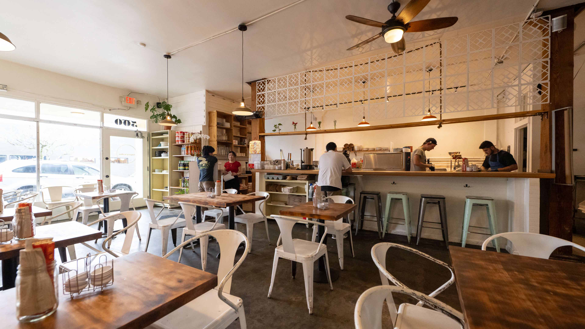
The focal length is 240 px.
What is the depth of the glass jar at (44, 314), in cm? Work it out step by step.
Edge pixels: (55, 261), (19, 321)
Physical size ~ 25.1 cm
Apparent size = sqrt((55 - 19)**2 + (321 - 261)**2) = 70 px
Depth = focal length * physical size / apparent size = 240 * 25.1 / 70 = 86.1 cm
